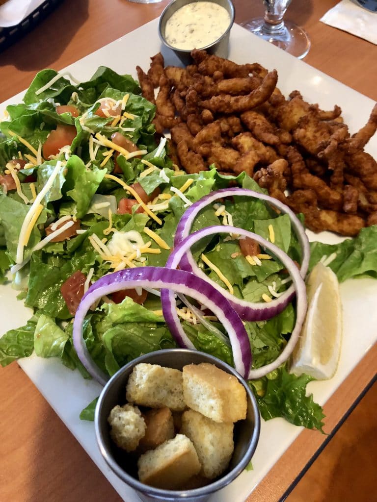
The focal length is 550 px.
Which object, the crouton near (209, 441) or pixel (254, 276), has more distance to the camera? pixel (254, 276)
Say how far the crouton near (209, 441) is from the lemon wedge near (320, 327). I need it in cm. approximately 8.3 centimetres
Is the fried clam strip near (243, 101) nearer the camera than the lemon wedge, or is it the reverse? the lemon wedge
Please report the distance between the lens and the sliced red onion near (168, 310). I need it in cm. approximately 26.1 centimetres
